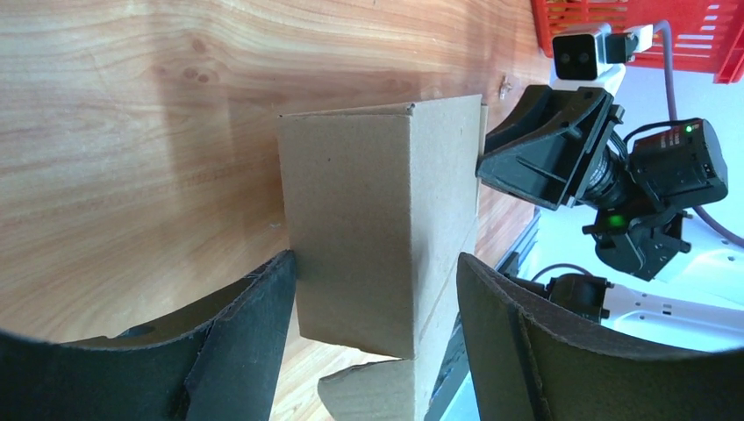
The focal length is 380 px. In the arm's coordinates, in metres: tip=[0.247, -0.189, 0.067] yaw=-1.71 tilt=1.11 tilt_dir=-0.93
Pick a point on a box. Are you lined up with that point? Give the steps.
Box: at (377, 228)
Going straight down, the gripper lands at: (375, 258)
Offset right in the image ~ -0.013 m
Offset up in the image ~ 0.016 m
Image right, in the arm's axes = (cos(yaw), sin(yaw)) = (cos(-1.71), sin(-1.71)) = (-0.139, -0.990)
Image up, in the arm's axes = (-sin(yaw), cos(yaw)) = (0.990, -0.139)
Move = offset right * image right + offset up * image up = -0.013 * (-0.139, -0.990) + 0.016 * (0.990, -0.139) = (0.018, 0.011) m
Goal = tip + move = (0.247, -0.189) + (0.018, 0.011) = (0.265, -0.178) m
Distance to move = sqrt(0.018**2 + 0.011**2) = 0.021 m
Lined up (within 0.02 m)? 0.021 >= 0.02, so no
